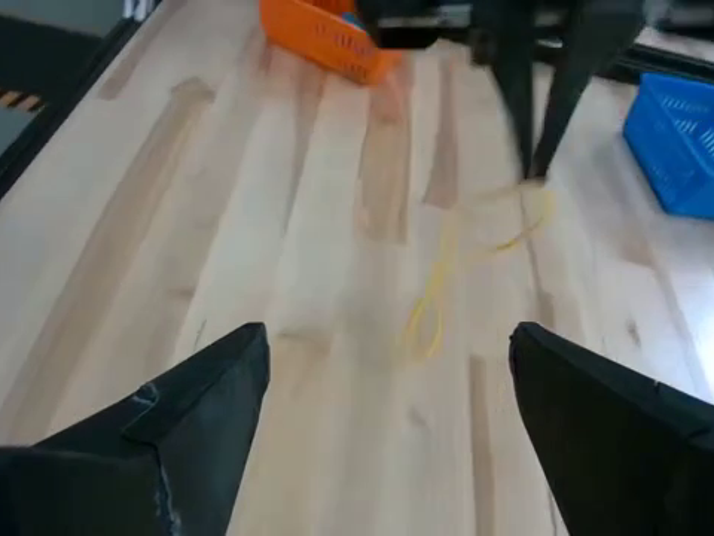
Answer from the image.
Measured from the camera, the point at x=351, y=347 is 29.9 cm away.
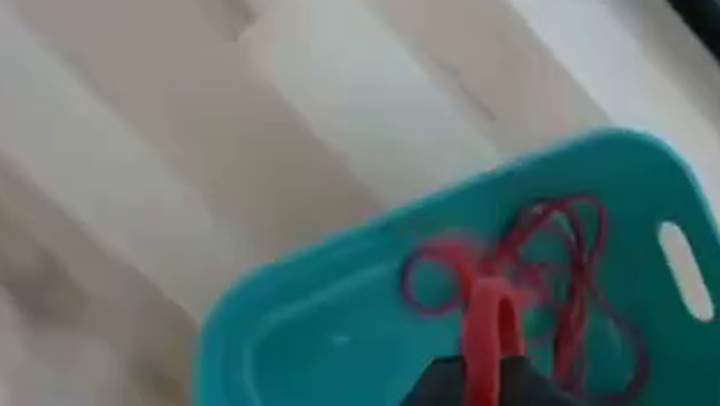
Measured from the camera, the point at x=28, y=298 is 23.7 cm away.
